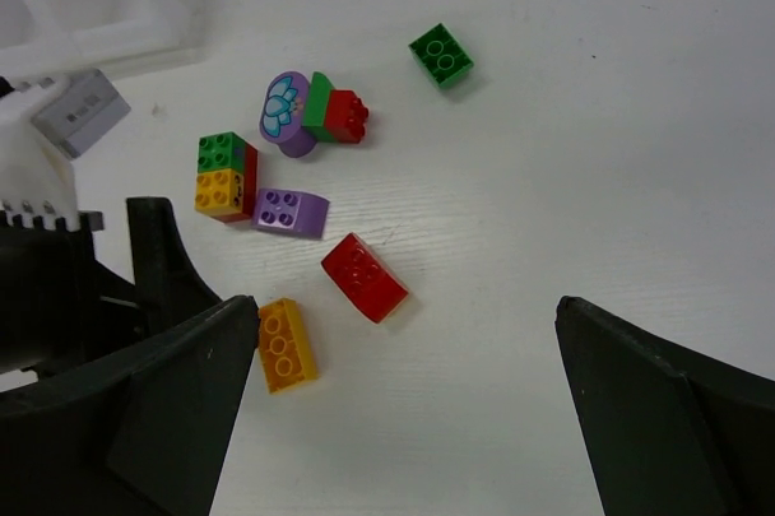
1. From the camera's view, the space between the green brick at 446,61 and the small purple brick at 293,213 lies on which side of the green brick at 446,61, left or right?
Left.
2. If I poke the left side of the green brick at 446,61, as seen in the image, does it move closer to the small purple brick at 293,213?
No.
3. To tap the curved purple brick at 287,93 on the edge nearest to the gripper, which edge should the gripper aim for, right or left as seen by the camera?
Right.
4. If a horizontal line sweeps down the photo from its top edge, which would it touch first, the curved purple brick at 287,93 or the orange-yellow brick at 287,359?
The curved purple brick.
